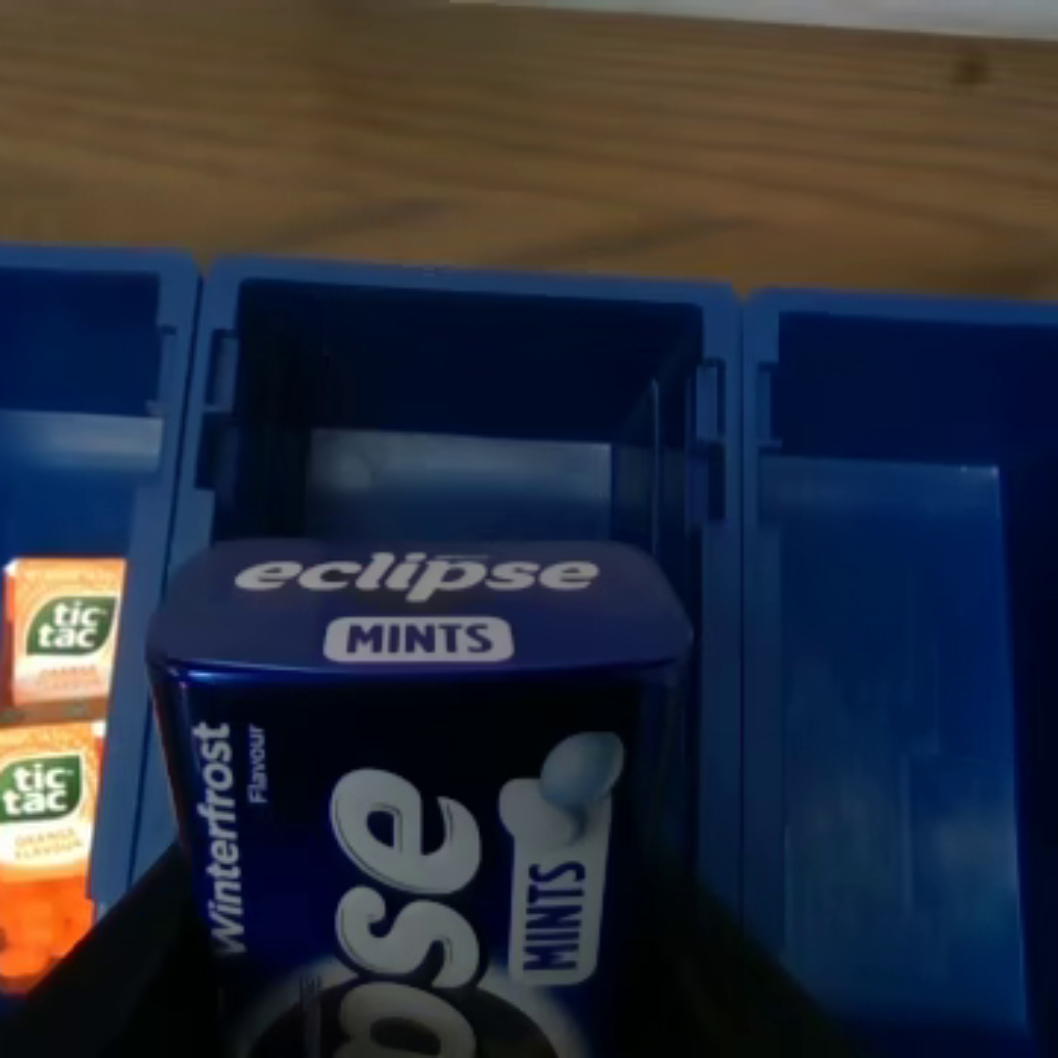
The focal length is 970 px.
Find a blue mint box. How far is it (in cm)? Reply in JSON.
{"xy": [412, 692], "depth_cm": 6.6}
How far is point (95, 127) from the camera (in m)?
0.275
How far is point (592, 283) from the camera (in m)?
0.178
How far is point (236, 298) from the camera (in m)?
0.175
